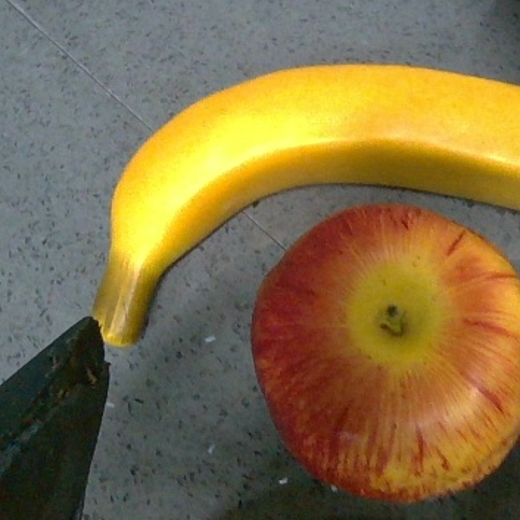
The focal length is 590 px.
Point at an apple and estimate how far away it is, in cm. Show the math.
Location: (396, 342)
Opposite edges: (395, 204), (395, 500)
Size in the image = 500 - 204 = 296 px
Real size ≈ 6.5 cm
Depth = focal length · real size / size in the image = 590 · 6.5 / 296 = 13.0 cm
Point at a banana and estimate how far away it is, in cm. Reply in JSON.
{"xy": [450, 133], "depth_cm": 18.4}
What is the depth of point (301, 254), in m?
0.14
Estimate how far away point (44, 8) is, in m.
0.30
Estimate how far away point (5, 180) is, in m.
0.24
